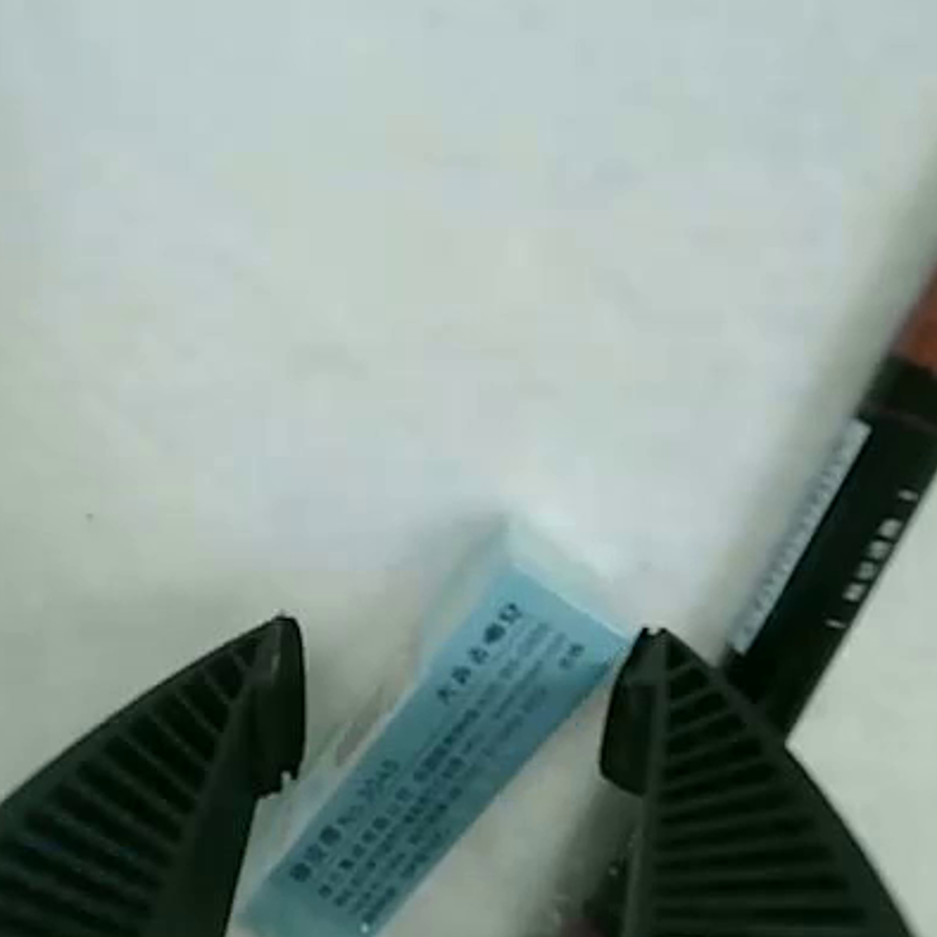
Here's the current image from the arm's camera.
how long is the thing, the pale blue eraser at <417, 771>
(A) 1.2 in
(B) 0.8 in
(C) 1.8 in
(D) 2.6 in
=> (D)
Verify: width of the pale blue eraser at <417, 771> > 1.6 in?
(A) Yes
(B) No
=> (B)
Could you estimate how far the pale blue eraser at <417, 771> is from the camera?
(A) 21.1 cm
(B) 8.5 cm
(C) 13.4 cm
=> (C)
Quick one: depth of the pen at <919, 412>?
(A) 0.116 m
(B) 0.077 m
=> (A)
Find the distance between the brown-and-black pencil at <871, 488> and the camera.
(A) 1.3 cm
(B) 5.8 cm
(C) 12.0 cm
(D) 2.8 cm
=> (C)
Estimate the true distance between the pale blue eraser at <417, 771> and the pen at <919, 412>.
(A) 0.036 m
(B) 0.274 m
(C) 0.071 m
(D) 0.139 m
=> (C)
